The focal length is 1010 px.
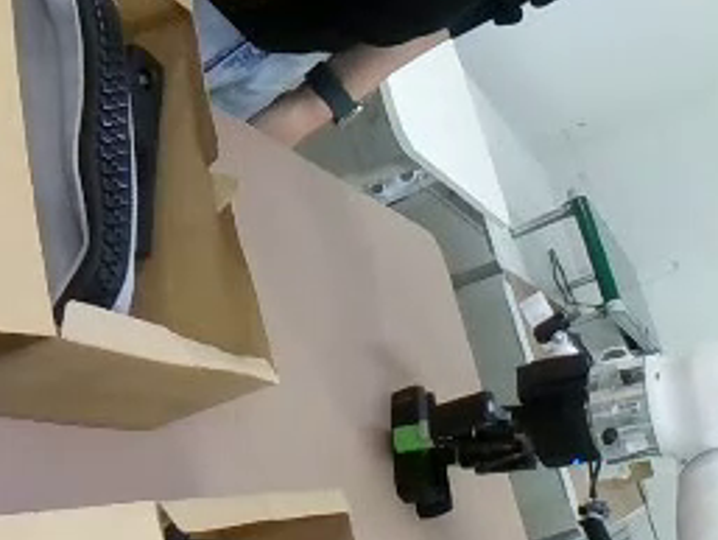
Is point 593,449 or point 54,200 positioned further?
point 593,449

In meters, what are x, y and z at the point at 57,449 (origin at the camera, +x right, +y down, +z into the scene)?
(-0.147, 0.084, 0.469)

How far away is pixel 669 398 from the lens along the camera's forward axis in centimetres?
77.9

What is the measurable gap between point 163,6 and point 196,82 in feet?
0.164

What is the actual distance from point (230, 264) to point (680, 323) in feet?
9.675

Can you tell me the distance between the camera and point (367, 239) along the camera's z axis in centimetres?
99.9

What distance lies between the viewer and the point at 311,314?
0.811 meters

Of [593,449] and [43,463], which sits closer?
[43,463]

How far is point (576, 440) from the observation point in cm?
81.3

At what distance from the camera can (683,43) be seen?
309.6cm

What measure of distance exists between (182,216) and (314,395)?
0.809ft

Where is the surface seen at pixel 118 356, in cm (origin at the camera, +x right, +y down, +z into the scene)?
(-9.8, 3.4, 40.3)

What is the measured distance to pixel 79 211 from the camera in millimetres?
416

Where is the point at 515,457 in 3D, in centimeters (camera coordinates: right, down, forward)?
(13.2, 16.0, 84.8)

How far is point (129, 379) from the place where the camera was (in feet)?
1.455

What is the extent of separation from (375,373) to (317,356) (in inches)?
4.57

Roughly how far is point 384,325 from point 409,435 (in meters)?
0.135

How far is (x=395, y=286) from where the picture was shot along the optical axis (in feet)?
3.388

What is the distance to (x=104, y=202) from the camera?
43.2cm

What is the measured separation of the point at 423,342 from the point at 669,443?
1.070 ft
